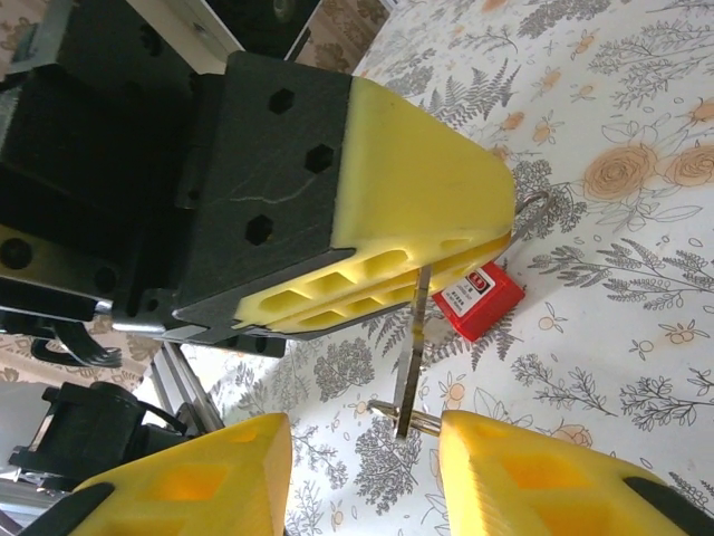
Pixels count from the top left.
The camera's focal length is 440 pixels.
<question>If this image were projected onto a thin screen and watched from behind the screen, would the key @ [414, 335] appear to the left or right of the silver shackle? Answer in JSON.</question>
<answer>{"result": "right"}</answer>
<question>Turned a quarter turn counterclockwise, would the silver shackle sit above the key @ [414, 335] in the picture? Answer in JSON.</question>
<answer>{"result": "yes"}</answer>
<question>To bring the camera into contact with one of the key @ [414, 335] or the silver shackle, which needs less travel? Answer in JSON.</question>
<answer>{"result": "the key"}</answer>
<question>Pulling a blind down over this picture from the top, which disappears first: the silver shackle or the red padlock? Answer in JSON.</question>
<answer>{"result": "the silver shackle"}</answer>
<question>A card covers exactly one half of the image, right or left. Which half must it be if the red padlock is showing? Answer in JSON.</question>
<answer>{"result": "left"}</answer>
